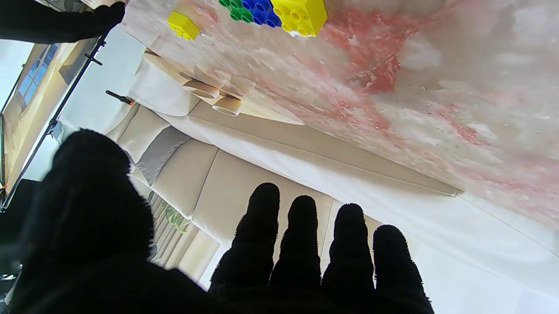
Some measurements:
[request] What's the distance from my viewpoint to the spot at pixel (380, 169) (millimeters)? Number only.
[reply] 496
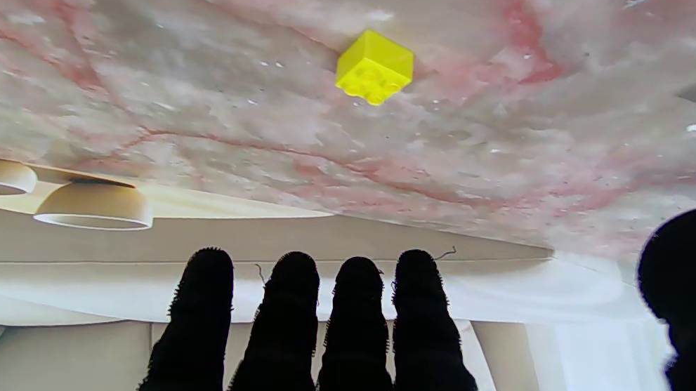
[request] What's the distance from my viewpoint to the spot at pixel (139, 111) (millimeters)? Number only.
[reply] 333
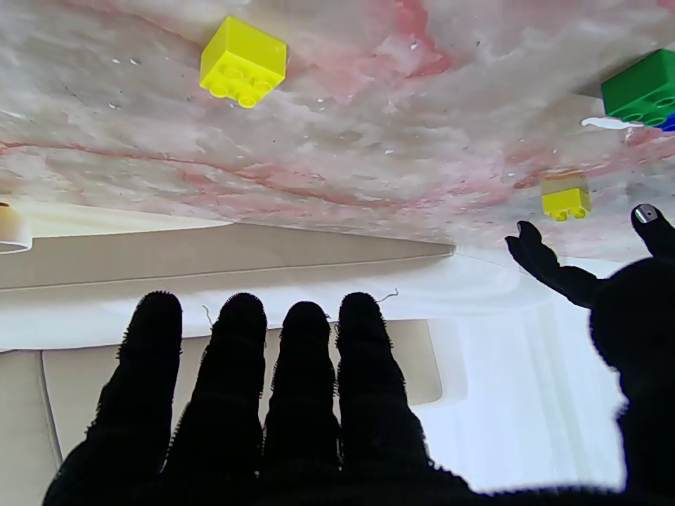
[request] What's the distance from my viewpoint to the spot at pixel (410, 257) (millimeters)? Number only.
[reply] 623
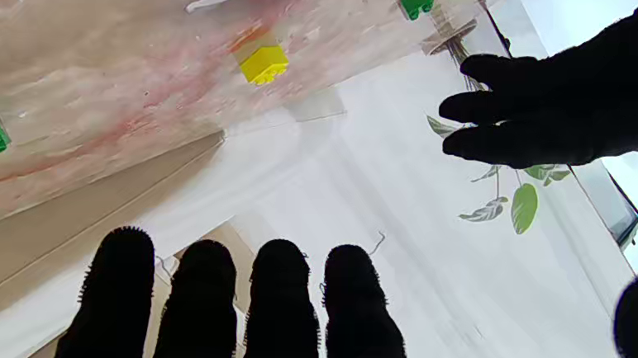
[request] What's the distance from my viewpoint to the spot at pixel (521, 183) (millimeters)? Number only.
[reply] 1111
